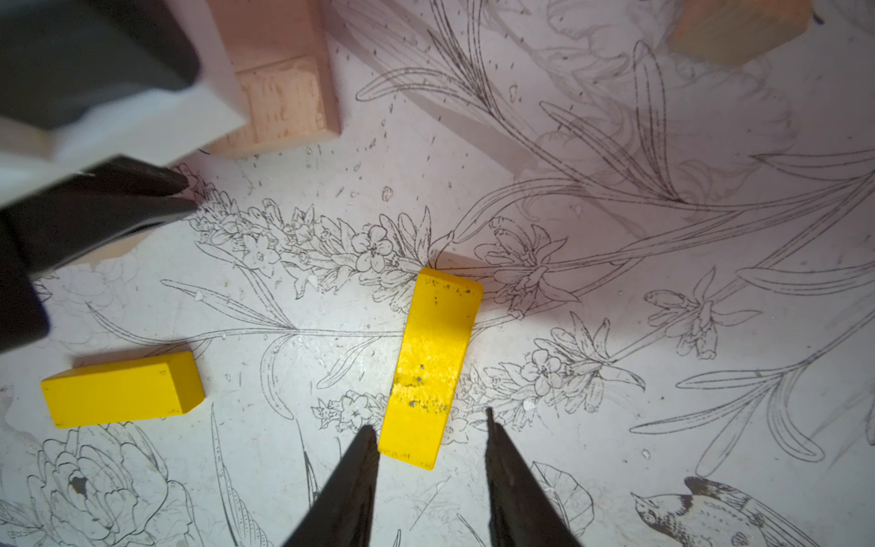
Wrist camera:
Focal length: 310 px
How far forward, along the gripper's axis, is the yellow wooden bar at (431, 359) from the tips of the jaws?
I'd say 4.8 cm.
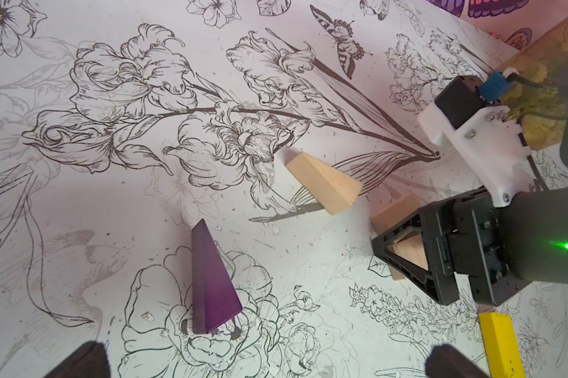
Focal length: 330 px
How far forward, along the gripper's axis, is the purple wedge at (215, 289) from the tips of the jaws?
I'd say 8.7 cm.
